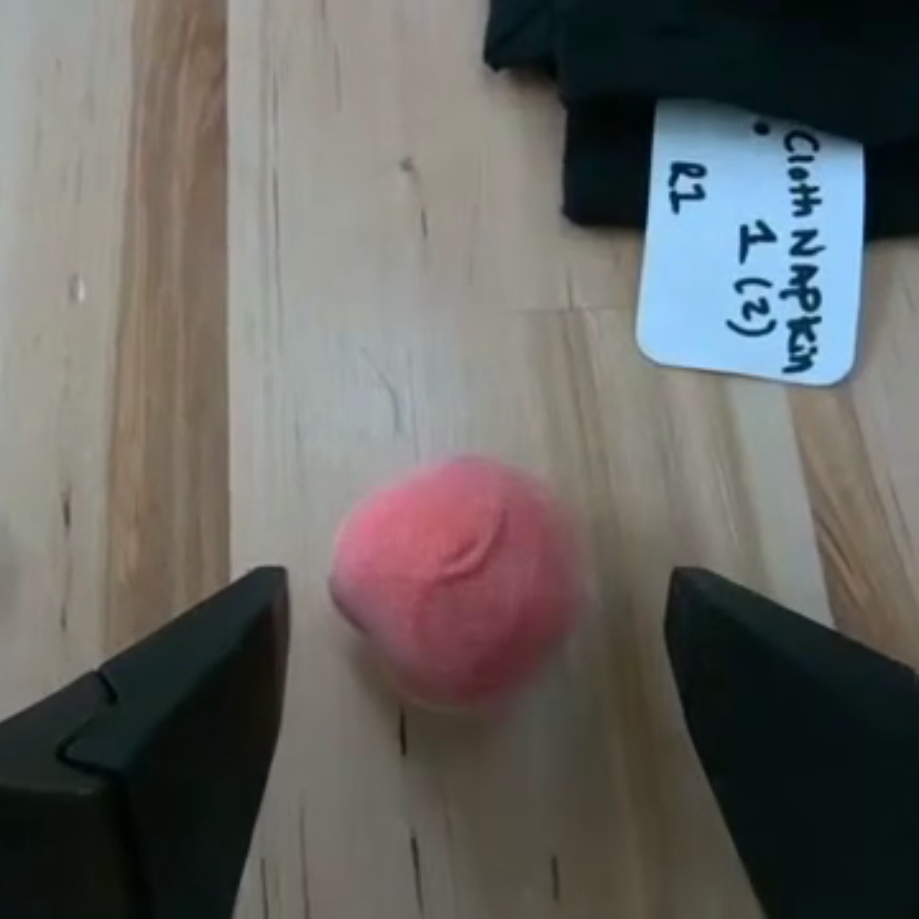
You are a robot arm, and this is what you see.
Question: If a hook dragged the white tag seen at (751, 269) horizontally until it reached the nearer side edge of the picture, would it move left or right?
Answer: Right.

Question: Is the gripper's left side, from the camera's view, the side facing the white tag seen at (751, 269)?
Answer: No.

